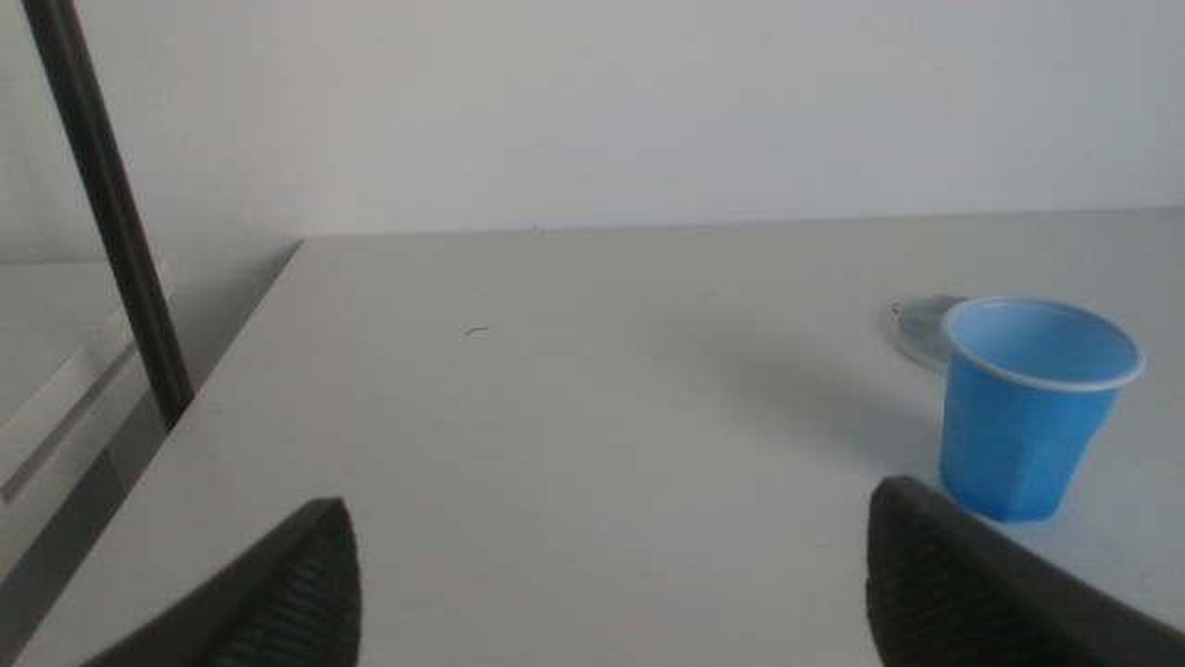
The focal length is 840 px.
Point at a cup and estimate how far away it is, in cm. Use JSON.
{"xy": [1028, 408], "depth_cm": 31.5}
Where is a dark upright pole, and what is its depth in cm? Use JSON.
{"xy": [112, 206], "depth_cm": 40.0}
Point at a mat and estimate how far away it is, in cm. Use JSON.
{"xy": [921, 330], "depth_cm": 48.9}
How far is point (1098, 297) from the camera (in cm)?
52.6
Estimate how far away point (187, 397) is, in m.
0.450
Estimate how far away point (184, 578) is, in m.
0.335
